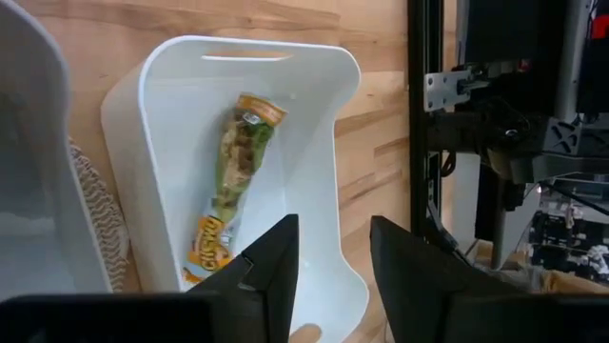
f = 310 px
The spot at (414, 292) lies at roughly 2.8 in from the camera.
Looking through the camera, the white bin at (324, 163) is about 9.1 in away.
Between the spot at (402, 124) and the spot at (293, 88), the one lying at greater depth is the spot at (402, 124).
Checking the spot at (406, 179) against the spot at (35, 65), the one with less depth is the spot at (35, 65).
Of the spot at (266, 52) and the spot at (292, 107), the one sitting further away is the spot at (292, 107).
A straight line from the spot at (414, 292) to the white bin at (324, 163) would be 6.5 in long.
